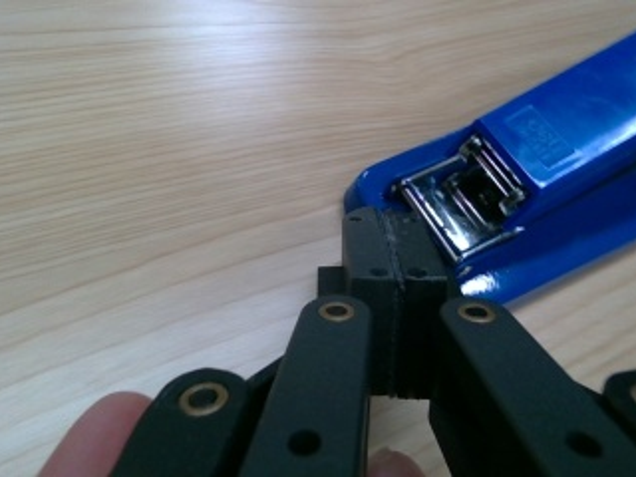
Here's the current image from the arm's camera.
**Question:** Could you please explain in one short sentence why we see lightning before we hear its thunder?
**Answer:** Light travels through air much faster than sound does, so the flash reaches us first.

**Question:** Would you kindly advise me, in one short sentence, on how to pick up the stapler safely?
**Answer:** Please grip it firmly around its body and avoid pressing the top down, in case a staple comes out.

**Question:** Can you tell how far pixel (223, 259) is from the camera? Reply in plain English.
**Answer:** It's roughly 4.3 in from the lens.

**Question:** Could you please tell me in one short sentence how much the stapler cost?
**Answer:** I'm afraid the photo can't show what the stapler cost.

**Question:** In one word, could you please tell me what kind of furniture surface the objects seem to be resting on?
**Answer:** Table

